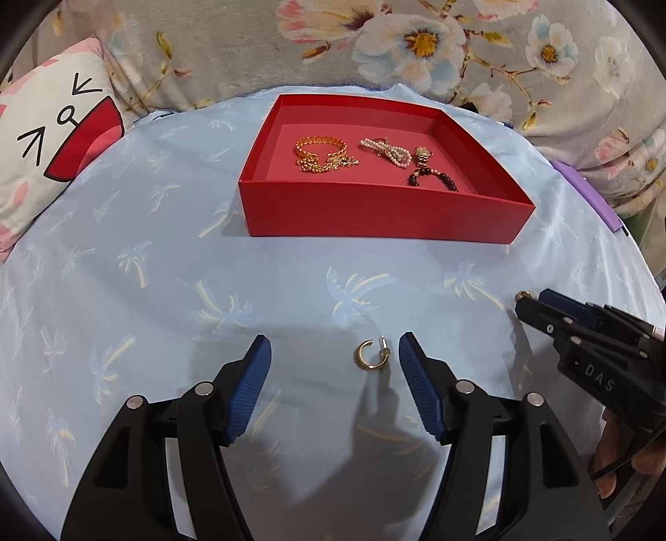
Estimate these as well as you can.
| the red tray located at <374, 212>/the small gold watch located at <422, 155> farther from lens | The small gold watch. |
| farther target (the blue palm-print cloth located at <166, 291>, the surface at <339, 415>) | The blue palm-print cloth located at <166, 291>. |
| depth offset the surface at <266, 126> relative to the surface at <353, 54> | -5.0 in. |
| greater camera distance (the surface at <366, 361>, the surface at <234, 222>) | The surface at <234, 222>. |
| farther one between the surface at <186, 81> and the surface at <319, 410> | The surface at <186, 81>. |
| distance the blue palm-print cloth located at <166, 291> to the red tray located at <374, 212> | 6.1 in. |
